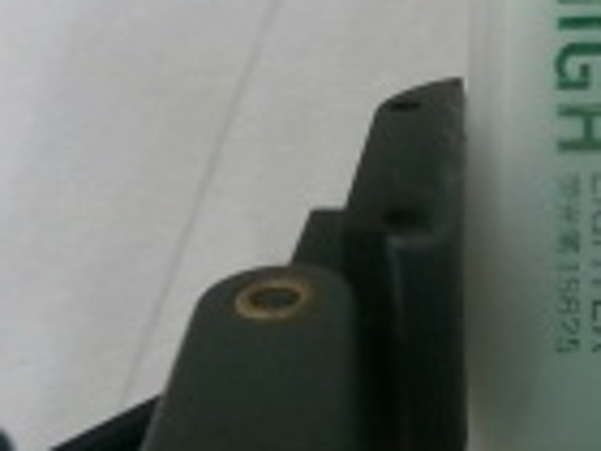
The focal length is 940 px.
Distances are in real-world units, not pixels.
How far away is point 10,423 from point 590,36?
134 mm

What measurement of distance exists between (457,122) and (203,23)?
0.370ft

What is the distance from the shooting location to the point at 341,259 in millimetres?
75

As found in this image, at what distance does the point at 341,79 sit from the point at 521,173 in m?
0.10

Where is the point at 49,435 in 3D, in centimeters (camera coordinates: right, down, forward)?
(-4.2, 3.6, 17.3)

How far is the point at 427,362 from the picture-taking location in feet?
0.23

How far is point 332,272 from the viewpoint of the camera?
76 millimetres

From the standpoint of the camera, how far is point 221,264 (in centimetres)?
17.1

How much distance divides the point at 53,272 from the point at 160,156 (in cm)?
2.8

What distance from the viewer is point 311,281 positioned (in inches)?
2.97

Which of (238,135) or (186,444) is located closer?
(186,444)

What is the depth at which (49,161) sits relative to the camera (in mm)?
191

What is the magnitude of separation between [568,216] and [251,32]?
120mm

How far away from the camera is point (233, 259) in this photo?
0.17 meters

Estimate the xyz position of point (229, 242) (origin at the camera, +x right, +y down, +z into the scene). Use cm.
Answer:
(-1.1, 0.3, 17.2)

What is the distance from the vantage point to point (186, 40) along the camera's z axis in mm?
189

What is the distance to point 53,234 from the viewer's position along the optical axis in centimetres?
18.6

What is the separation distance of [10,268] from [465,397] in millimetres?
131

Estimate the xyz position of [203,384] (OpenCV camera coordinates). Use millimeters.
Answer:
(-6, 11, 66)
